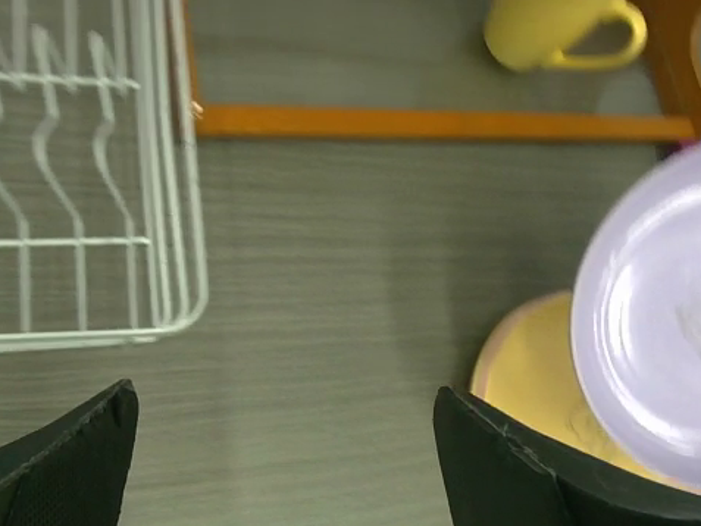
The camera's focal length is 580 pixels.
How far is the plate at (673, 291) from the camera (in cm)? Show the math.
Physical size ≈ 17.4 cm
Opposite edges: (671, 159), (671, 476)
Apparent size = 476 − 159 = 317 px
Depth = focal length × physical size ÷ apparent size = 580 × 17.4 ÷ 317 = 31.8 cm
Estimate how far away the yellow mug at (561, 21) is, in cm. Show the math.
Physical size ≈ 11.7 cm
Opposite edges: (487, 21), (644, 21)
Apparent size = 644 − 487 = 157 px
Depth = focal length × physical size ÷ apparent size = 580 × 11.7 ÷ 157 = 43.2 cm
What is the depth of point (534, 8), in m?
0.43
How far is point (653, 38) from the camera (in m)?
0.56
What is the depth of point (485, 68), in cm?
49.7
